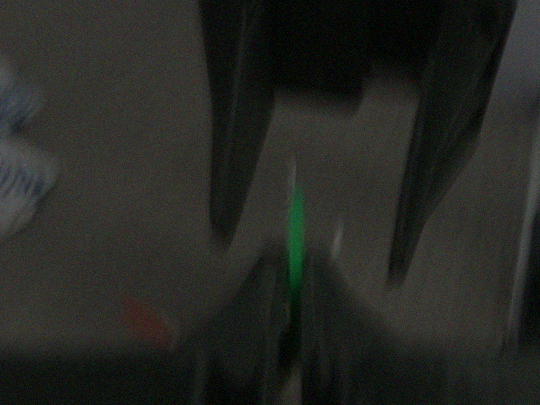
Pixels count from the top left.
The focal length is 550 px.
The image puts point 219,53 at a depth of 18 cm.
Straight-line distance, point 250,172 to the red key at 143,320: 24 cm.
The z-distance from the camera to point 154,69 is 60 cm.
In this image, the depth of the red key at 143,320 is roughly 41 cm.
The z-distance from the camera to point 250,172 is 20 cm.
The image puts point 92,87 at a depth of 57 cm.
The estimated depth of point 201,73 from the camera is 60 cm.
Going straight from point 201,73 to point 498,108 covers 34 cm.
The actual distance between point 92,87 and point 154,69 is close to 7 cm.
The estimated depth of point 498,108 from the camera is 62 cm.
